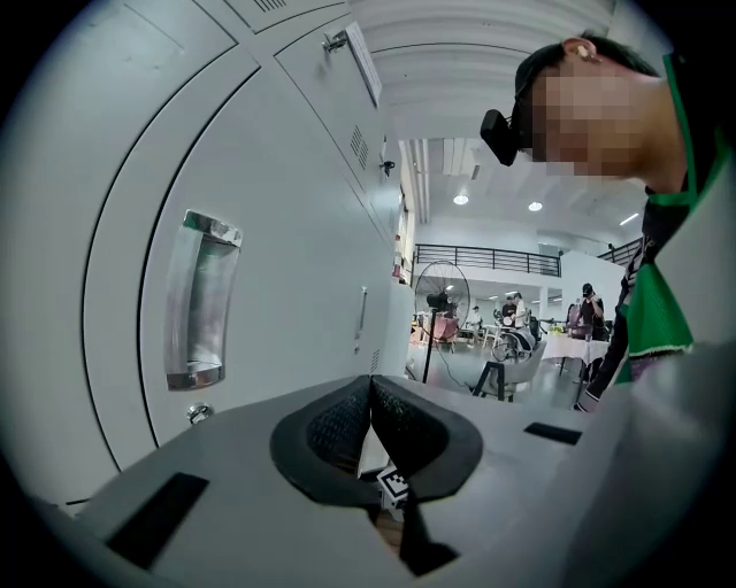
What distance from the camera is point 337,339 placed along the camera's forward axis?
266 millimetres

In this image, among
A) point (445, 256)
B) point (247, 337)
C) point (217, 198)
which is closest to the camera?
point (217, 198)

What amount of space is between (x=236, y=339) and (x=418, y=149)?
5090 mm

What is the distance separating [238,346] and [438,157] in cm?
560.4

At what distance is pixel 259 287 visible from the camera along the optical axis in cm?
12.7

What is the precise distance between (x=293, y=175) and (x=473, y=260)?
7.046 metres

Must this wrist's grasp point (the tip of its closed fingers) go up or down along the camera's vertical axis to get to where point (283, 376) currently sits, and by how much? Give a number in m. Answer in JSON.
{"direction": "down", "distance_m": 0.032}

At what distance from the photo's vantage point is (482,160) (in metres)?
3.437

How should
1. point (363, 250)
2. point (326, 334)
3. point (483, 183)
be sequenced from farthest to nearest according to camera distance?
point (483, 183)
point (363, 250)
point (326, 334)

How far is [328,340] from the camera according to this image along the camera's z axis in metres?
0.240

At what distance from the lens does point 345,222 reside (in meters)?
0.254

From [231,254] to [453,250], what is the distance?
7.023 metres

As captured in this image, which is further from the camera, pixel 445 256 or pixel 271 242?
pixel 445 256

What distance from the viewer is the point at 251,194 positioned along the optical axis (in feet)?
0.352

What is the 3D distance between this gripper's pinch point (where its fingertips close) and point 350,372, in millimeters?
245

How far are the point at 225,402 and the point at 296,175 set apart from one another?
21.0 cm

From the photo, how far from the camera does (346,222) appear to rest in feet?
0.847

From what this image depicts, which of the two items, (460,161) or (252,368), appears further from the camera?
(460,161)

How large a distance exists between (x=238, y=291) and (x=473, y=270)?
707.0 centimetres

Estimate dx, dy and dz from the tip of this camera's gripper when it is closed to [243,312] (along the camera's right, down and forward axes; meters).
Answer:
(-0.102, -0.038, 0.004)

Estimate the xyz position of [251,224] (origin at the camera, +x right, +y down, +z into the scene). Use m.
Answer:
(-0.088, -0.052, 0.113)

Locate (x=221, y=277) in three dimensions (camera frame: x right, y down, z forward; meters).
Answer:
(-0.098, -0.010, 0.096)

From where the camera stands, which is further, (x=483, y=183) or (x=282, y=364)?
(x=483, y=183)

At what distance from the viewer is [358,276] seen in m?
0.323

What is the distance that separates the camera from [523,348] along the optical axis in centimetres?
88.5

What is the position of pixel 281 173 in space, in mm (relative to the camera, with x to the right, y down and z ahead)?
(-78, -107, 129)

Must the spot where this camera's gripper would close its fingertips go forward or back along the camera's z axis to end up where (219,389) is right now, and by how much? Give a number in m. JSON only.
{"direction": "back", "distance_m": 0.018}
